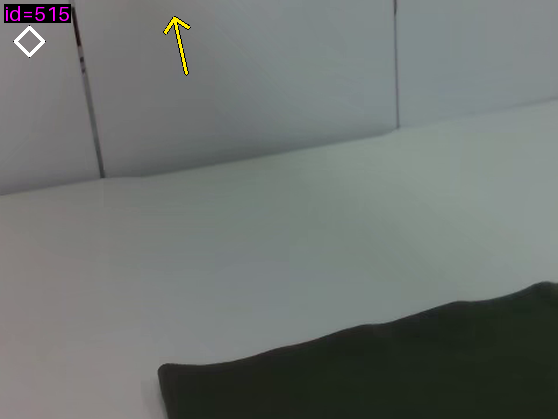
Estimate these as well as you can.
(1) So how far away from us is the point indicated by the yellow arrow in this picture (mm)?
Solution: about 818 millimetres
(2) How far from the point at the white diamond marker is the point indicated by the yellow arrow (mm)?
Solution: about 162 millimetres
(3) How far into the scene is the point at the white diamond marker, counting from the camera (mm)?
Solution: about 779 millimetres
